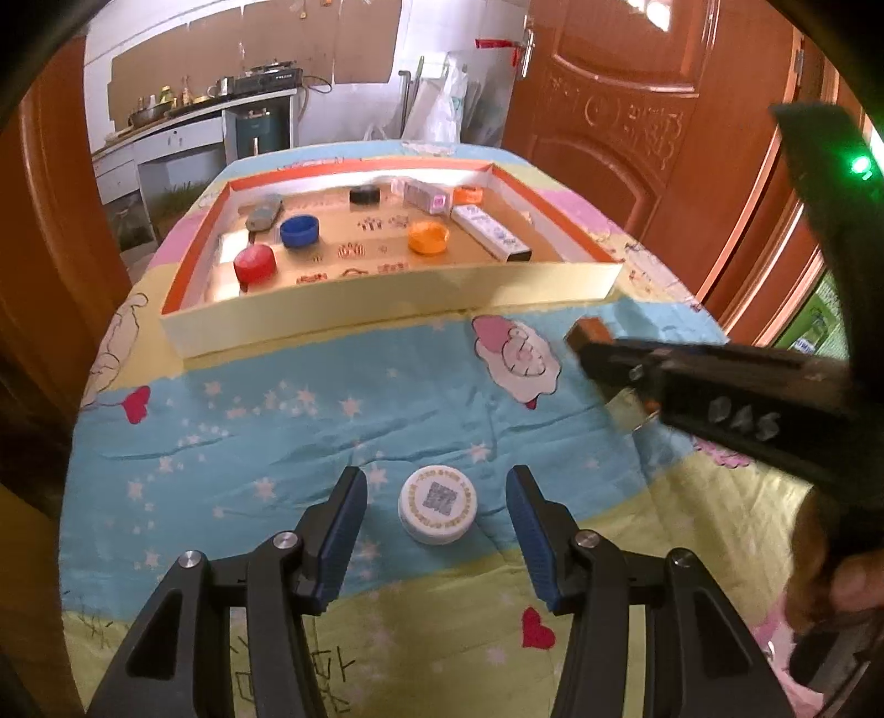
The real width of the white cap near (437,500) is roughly 1 in.
